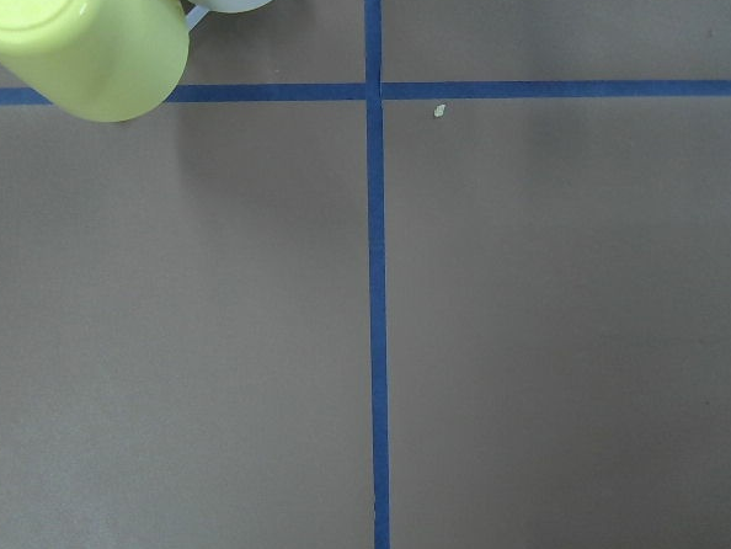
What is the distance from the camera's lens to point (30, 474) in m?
0.350

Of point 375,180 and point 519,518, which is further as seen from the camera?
point 519,518

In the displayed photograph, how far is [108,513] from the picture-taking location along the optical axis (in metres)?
0.355

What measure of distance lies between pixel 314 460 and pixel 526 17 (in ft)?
0.981

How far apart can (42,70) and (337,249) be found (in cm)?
18.7

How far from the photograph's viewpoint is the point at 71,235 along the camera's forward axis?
1.110 ft

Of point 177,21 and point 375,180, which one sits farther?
point 375,180

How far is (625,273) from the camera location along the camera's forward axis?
0.360 metres

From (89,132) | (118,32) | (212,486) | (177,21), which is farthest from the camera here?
(212,486)

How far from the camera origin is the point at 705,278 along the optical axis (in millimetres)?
363

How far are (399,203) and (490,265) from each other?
68 millimetres

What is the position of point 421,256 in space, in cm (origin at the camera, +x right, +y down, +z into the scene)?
(3.4, -1.1, 35.2)

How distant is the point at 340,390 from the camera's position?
1.170ft

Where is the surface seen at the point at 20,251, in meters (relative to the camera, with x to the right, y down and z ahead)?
(-0.206, -0.014, 0.338)

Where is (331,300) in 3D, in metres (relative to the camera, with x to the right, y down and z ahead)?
(-0.021, 0.016, 0.351)

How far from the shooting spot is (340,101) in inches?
13.41

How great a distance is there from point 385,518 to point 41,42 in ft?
1.043

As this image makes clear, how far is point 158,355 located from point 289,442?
0.320ft

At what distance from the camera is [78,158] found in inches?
13.18

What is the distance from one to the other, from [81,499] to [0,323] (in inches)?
4.72

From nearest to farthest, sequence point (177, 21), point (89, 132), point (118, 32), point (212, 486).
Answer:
point (118, 32) → point (177, 21) → point (89, 132) → point (212, 486)

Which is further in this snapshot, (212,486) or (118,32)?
(212,486)

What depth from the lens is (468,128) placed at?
34.6 cm
